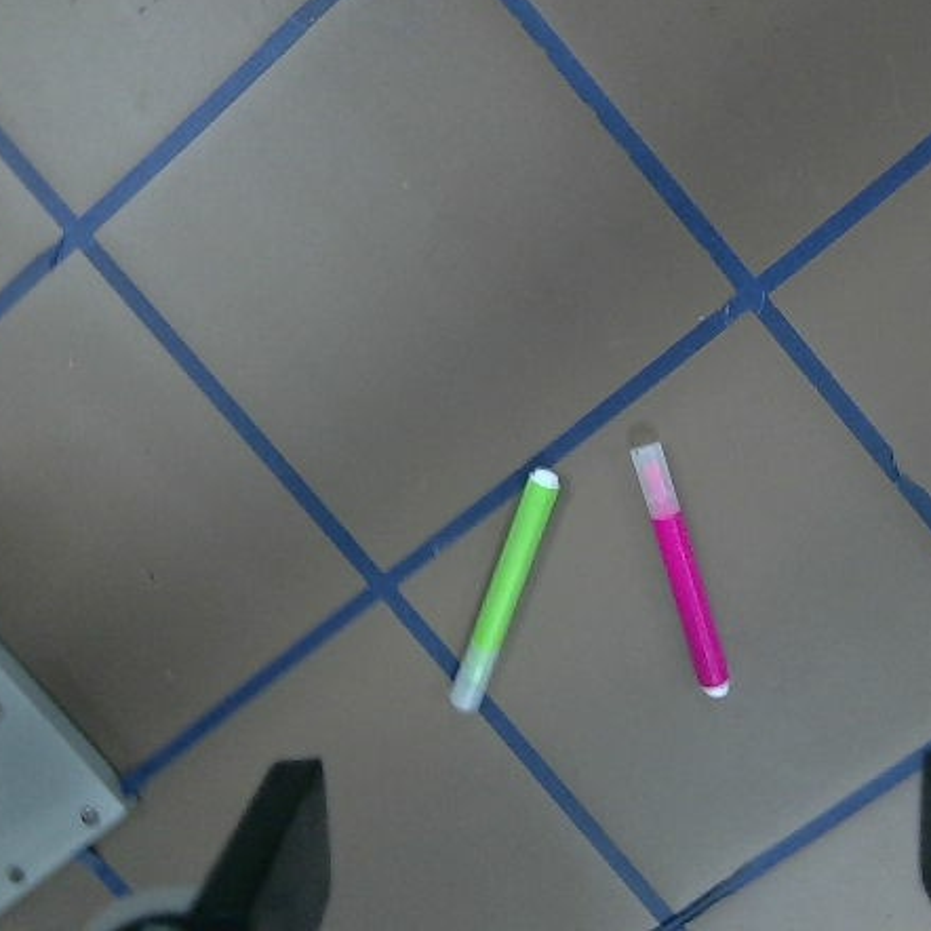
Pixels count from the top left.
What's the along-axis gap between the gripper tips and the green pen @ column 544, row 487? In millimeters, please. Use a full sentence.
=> Counting only the direction the gripper points, the green pen @ column 544, row 487 is ahead of the jaw tips by 321 millimeters.
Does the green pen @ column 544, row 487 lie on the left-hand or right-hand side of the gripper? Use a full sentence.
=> To grasp the green pen @ column 544, row 487, the jaws have to slide left.
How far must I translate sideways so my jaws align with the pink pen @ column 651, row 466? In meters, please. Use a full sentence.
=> I need to move sideways to line up with the pink pen @ column 651, row 466, and the move is 0.039 meters to the right.
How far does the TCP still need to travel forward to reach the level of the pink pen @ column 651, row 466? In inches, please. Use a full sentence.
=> Projected onto the approach axis, the distance from the fingertips to the pink pen @ column 651, row 466 comes to 12.6 inches.
